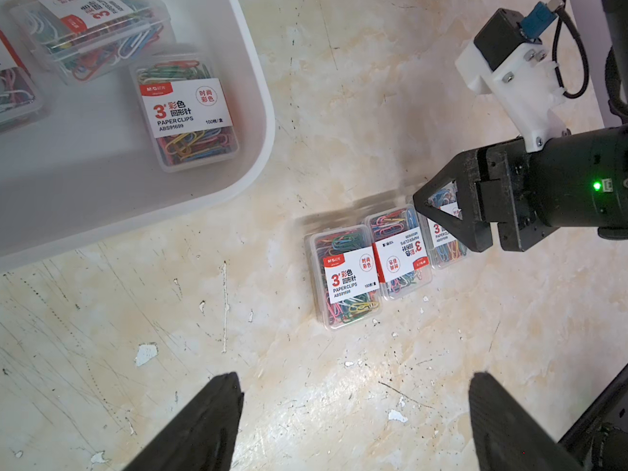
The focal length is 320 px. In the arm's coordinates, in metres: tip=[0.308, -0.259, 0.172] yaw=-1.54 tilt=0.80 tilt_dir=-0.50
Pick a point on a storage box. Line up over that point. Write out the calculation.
Storage box: pixel (266, 124)
Spot straight below the gripper: (246, 327)
Gap right in the image: about -0.008 m (measured in the arm's xy plane; from this camera angle, the point appears right of the landing spot)
Gap up in the image: about 0.116 m
Image right, in the arm's axes = (cos(yaw), sin(yaw)) = (cos(-1.54), sin(-1.54)) = (0.031, -1.000)
Image up, in the arm's axes = (-sin(yaw), cos(yaw)) = (1.000, 0.031)
Move = gap right * image right + gap up * image up = -0.008 * (0.031, -1.000) + 0.116 * (1.000, 0.031) = (0.116, 0.012) m
Target = tip + move = (0.308, -0.259) + (0.116, 0.012) = (0.424, -0.247) m
Length of the move = sqrt(0.116^2 + 0.012^2) = 0.117 m
Lined up before the move (within 0.02 m)? 0.117 >= 0.02, so no
